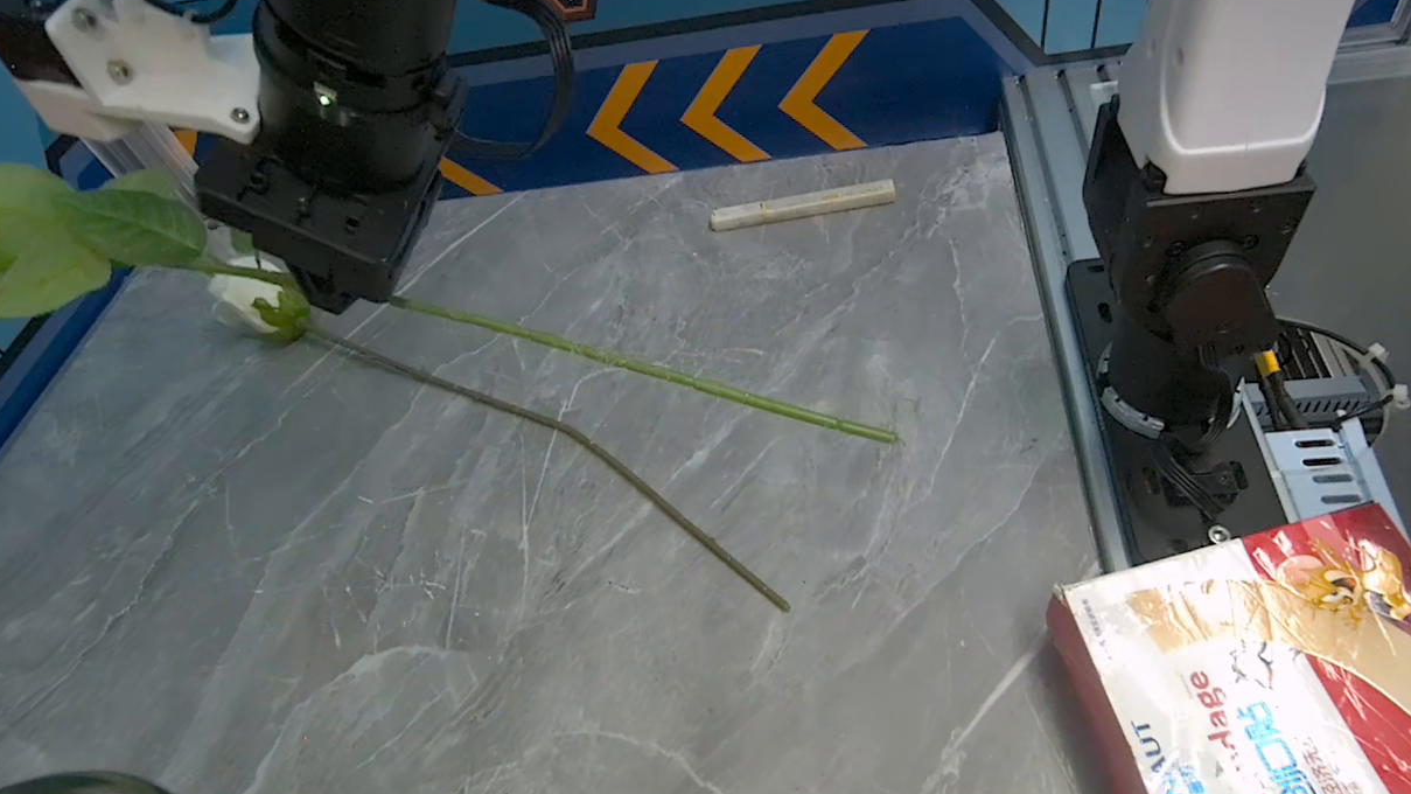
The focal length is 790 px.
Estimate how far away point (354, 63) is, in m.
0.257
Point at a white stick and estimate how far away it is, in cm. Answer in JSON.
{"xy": [872, 193], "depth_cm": 55.1}
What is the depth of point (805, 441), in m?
0.443
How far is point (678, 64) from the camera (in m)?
0.619
